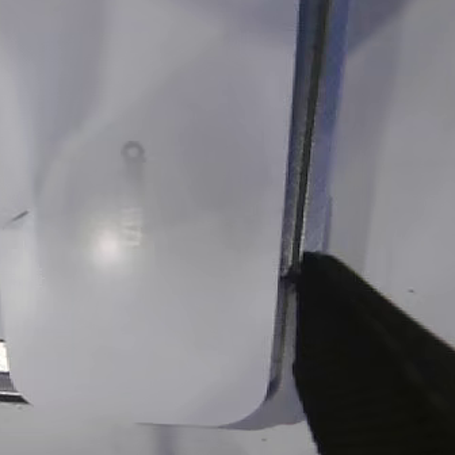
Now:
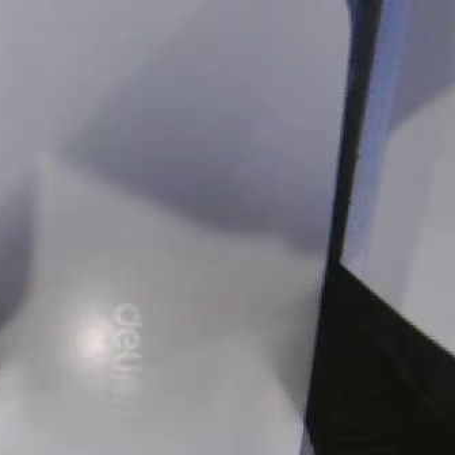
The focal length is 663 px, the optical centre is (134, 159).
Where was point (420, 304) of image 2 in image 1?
[390, 199]
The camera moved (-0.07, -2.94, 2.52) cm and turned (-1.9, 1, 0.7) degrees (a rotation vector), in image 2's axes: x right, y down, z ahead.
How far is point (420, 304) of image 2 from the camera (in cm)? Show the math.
Match in image 1: (390, 199)
Lens distortion: small
Corrected for the turn = (390, 199) rotated by (1.9, -1, -0.7) degrees = (377, 174)
Shift in y = 174 - 304 = -130 px
Pixels from centre = 174 - 159 = 15 px
Depth = (focal length * move down - pixels from centre * move ahead) / shift = (663 * (-2.94) - 15 * 2.52) / (-130) = (-1949.22 - 37.8) / (-130) = -1987.02 / (-130) = 15.3 cm
